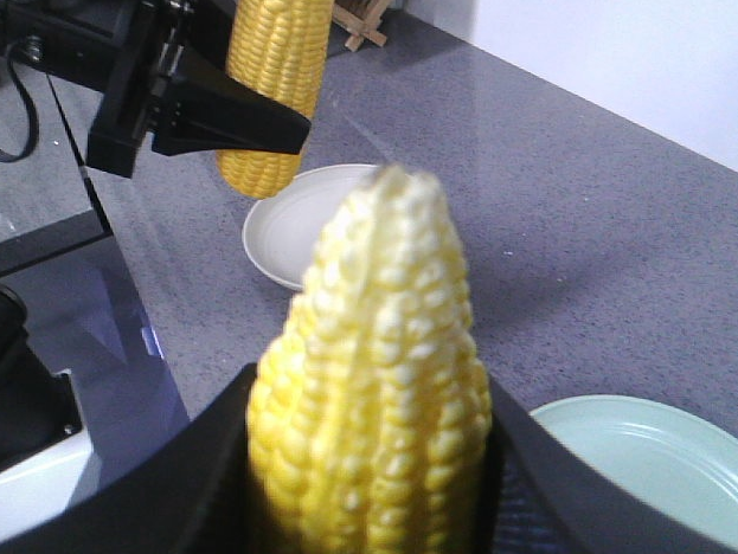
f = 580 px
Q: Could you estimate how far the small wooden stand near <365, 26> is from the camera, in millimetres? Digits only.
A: 960
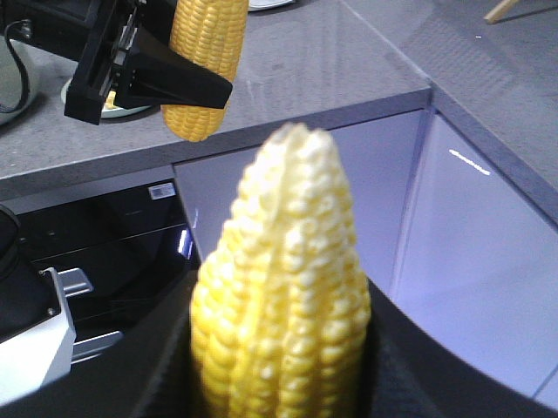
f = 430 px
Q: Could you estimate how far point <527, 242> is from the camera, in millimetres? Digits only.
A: 664
